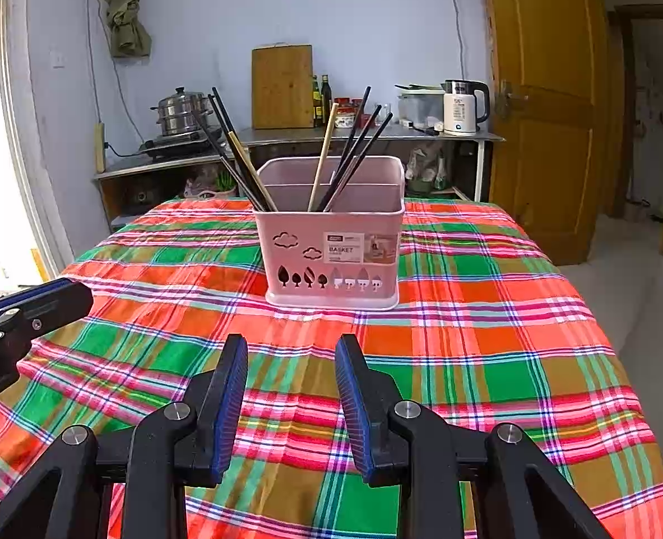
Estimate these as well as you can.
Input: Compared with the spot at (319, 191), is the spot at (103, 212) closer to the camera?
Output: No.
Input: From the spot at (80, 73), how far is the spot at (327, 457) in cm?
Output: In the real scene, the spot at (80, 73) and the spot at (327, 457) are separated by 170.5 cm, point to point.
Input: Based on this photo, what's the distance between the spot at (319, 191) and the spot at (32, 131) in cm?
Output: The distance from the spot at (319, 191) to the spot at (32, 131) is 132.2 cm.
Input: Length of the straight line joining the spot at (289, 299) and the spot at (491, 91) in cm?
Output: A straight line from the spot at (289, 299) to the spot at (491, 91) would be 152.3 cm long.
